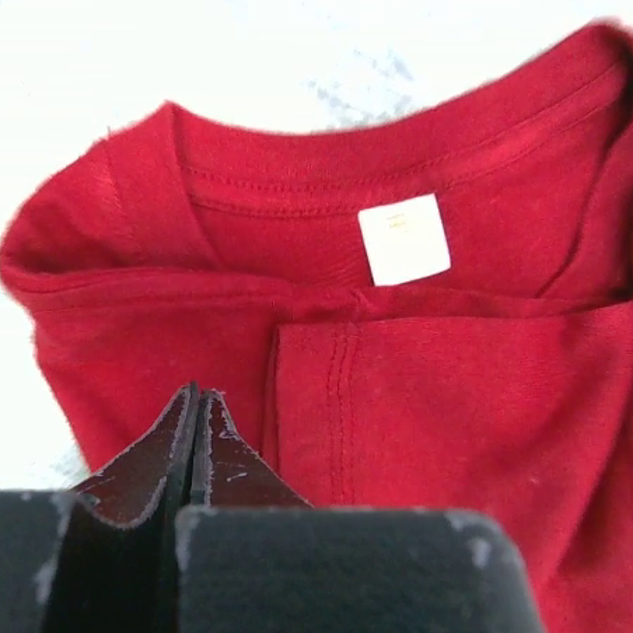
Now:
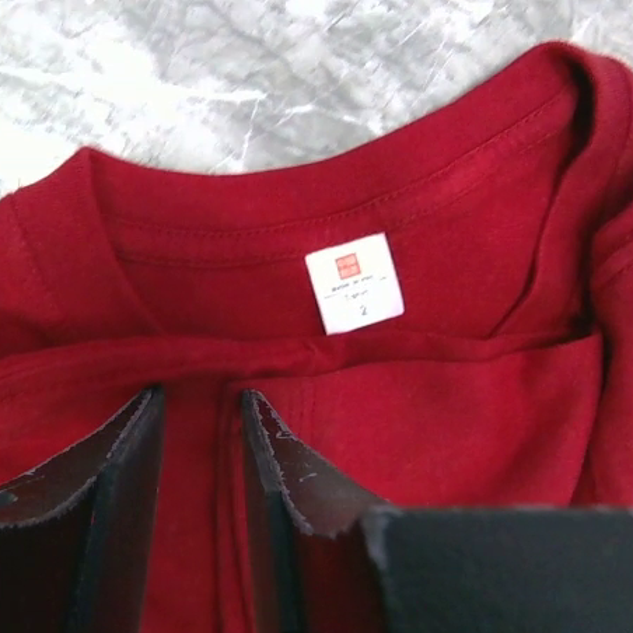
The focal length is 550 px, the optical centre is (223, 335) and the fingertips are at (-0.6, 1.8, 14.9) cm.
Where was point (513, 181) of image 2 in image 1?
[560, 152]
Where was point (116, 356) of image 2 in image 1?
[186, 286]
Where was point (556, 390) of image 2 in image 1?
[596, 351]
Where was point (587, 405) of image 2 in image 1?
[627, 367]
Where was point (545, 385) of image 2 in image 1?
[585, 347]
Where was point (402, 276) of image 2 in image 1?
[450, 235]
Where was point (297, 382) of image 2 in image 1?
[342, 327]
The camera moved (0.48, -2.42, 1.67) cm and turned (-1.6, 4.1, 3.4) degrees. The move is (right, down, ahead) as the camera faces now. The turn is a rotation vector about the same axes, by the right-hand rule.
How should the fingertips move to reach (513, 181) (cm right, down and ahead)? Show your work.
In image 1: (560, 152)
Lens distortion: small
Without the rotation = (560, 152) rotated by (1.6, -4.1, -3.4) degrees = (500, 124)
Shift in y = 124 - 181 = -57 px
Pixels from centre = 124 - 335 = -211 px
Depth = (focal length · move down - pixels from centre · move ahead) / shift = (550 · (-2.42) - (-211) · 1.67) / (-57) = (-1331 - (-352.37)) / (-57) = -978.63 / (-57) = 17.2 cm
Right of the camera ≈ 9.2 cm
Down from the camera ≈ -4.9 cm
Offset = (right, down, depth) - fingertips = (9.2, -4.9, 17.2) - (-0.6, 1.8, 14.9) = (9.8, -6.7, 2.3) cm
Between the fingers? no
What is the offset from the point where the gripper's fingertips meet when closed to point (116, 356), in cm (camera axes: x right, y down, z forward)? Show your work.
In image 1: (186, 286)
Lens distortion: small
Without the rotation = (186, 286) rotated by (1.6, -4.1, -3.4) degrees = (143, 274)
Shift in y = 274 - 356 = -82 px
Pixels from centre = 274 - 335 = -61 px
Depth = (focal length · move down - pixels from centre · move ahead) / shift = (550 · (-2.42) - (-61) · 1.67) / (-82) = (-1331 - (-101.87)) / (-82) = -1229.13 / (-82) = 15.0 cm
Right of the camera = (x - centre x) · depth / focal length = (116 - 223) · 15.0 / 550 = -2.9 cm
Down from the camera = (y - centre y) · depth / focal length = (356 - 335) · 15.0 / 550 = 0.6 cm
Offset = (right, down, depth) - fingertips = (-2.9, 0.6, 15.0) - (-0.6, 1.8, 14.9) = (-2.3, -1.2, 0.1) cm
Between the fingers? maybe
